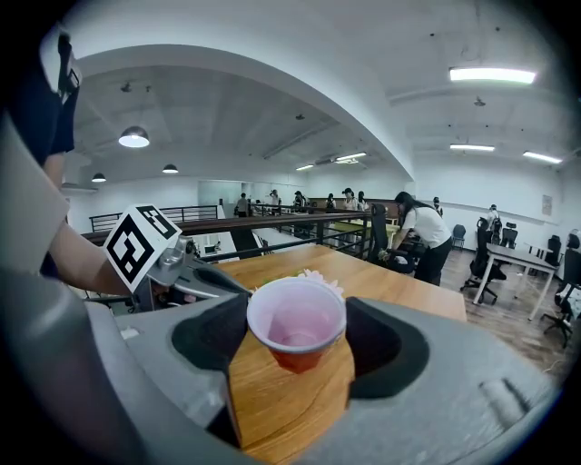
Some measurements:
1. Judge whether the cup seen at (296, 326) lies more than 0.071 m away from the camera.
yep
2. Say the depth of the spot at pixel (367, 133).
about 1.60 m
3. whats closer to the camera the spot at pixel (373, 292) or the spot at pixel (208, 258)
the spot at pixel (373, 292)
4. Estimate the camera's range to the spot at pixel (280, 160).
about 6.01 m
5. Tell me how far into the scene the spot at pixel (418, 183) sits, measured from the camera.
about 3.73 m
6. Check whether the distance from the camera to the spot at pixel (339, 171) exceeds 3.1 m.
yep
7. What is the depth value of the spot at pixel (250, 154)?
about 5.47 m
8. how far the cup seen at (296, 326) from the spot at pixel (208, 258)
about 0.84 m
